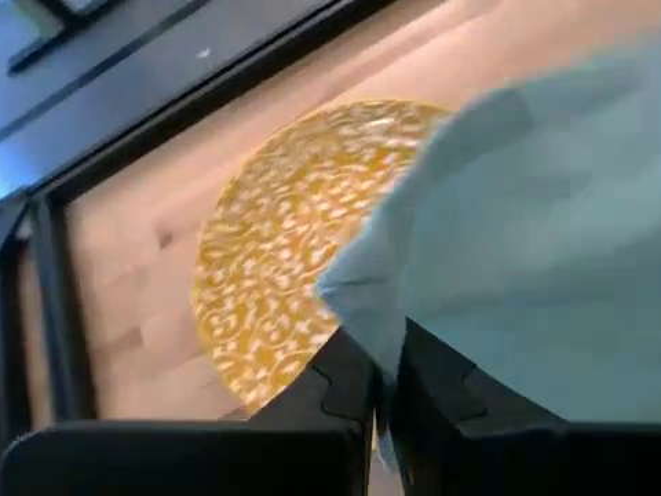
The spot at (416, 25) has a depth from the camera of 34.4 cm.
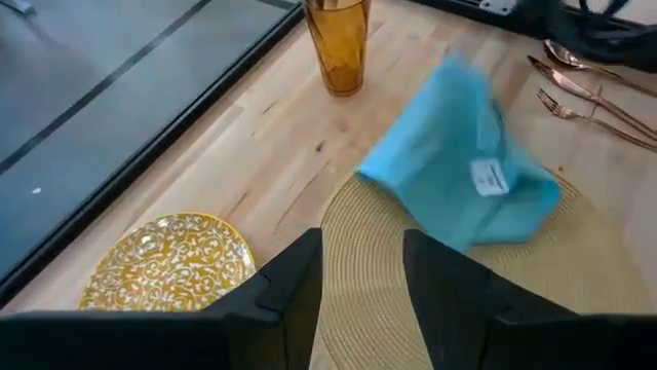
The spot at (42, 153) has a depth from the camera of 167.4 cm.
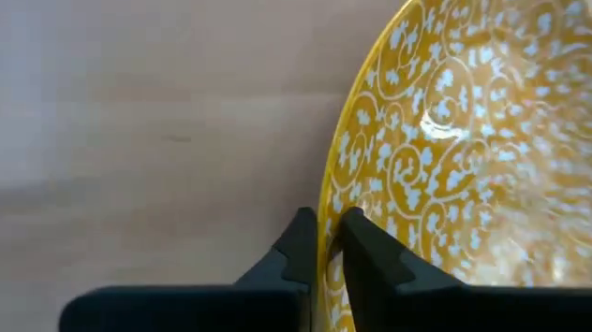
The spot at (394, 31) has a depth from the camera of 10.2 cm.
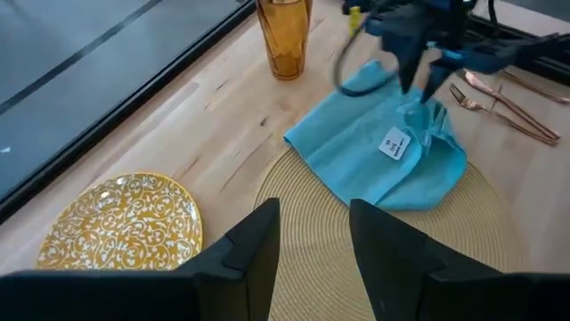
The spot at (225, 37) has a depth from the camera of 60.3 cm.
